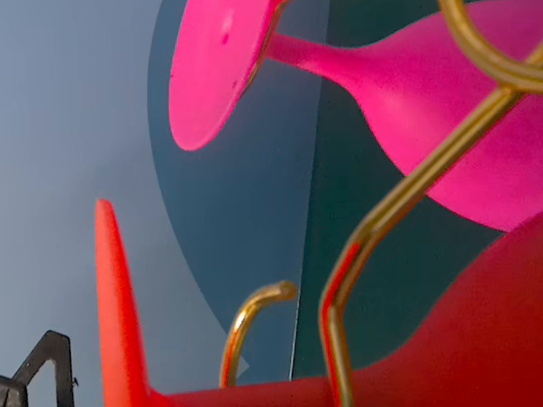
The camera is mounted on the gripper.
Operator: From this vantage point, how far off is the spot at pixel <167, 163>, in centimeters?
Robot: 67.5 centimeters
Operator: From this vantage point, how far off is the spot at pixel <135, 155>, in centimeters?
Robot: 65.5 centimeters
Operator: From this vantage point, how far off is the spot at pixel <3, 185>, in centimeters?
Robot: 57.7 centimeters
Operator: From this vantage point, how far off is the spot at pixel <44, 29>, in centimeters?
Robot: 60.0 centimeters
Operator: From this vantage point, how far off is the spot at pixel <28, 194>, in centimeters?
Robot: 59.1 centimeters
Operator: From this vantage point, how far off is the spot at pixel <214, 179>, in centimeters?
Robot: 70.6 centimeters
